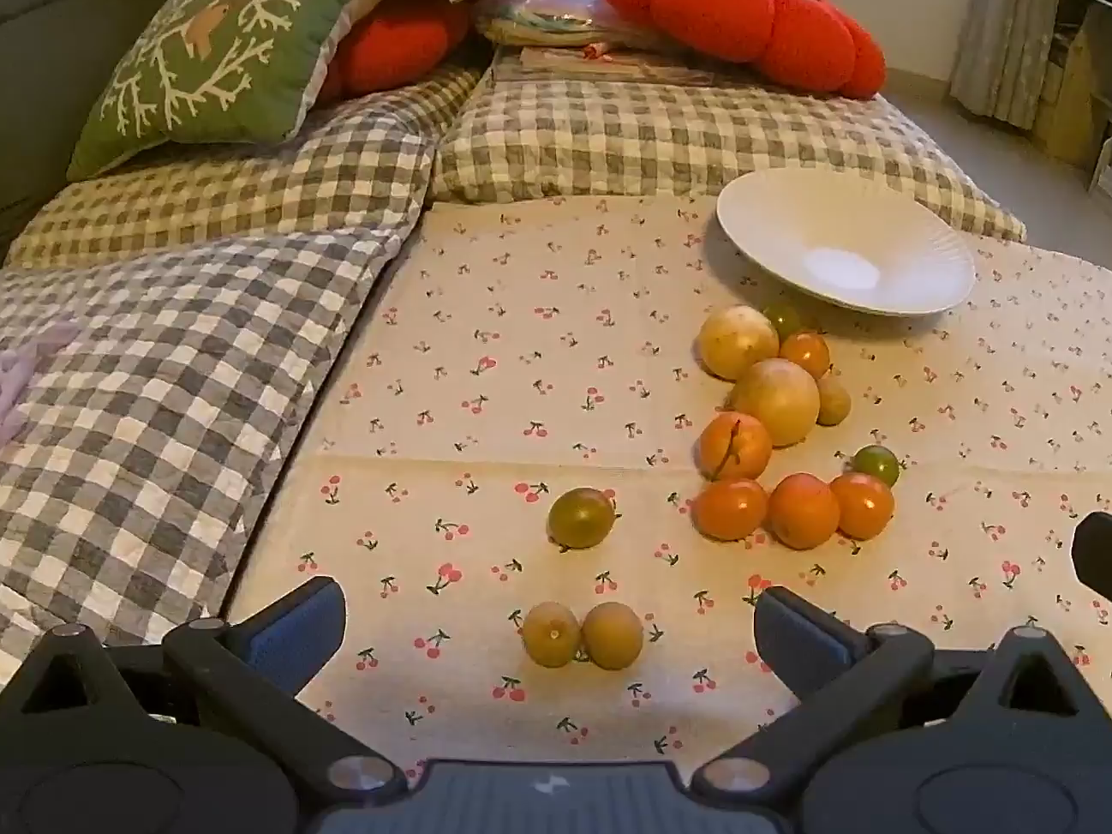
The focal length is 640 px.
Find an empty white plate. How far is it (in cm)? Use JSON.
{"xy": [912, 232], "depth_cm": 45.7}
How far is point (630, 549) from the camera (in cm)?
31.3
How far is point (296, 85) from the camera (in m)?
0.483
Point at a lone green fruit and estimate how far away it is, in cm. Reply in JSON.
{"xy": [582, 517], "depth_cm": 30.5}
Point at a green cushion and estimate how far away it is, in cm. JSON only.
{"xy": [227, 44], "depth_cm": 46.0}
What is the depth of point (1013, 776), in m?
0.046
